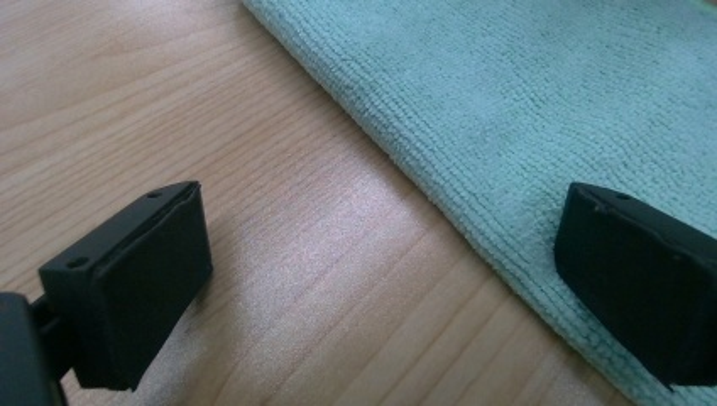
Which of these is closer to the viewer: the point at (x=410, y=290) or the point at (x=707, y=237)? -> the point at (x=707, y=237)
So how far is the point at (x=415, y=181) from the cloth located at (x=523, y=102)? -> about 4.1 centimeters
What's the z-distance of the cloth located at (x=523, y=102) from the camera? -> about 10.6 centimeters
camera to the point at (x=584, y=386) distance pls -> about 8.4 centimeters
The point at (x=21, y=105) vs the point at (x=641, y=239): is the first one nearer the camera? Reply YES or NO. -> NO
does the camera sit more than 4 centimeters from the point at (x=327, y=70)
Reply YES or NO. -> YES
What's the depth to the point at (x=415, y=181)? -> about 9.9 centimeters
